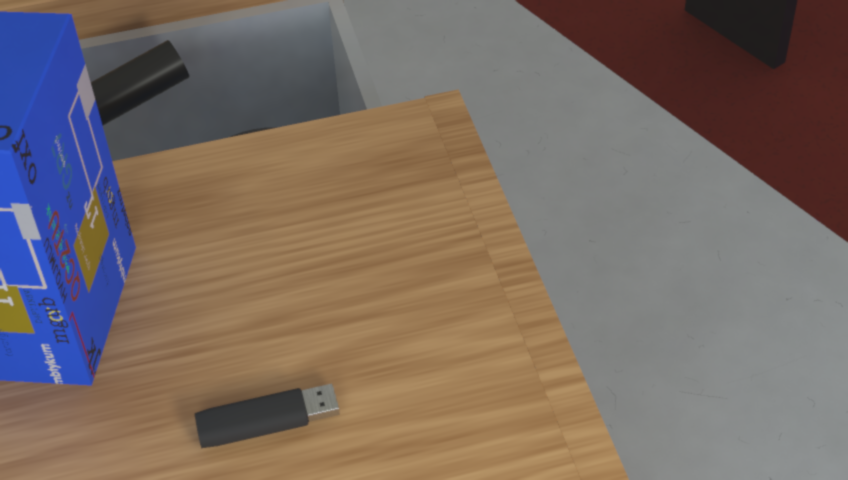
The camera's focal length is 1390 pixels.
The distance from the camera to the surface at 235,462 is 51 cm.
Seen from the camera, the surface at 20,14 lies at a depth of 49 cm.
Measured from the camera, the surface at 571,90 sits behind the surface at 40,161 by 71 cm.
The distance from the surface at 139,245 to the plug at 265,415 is 11 cm.
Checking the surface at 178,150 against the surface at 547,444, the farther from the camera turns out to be the surface at 178,150.
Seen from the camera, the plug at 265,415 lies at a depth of 51 cm.
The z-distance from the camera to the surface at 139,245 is 58 cm.
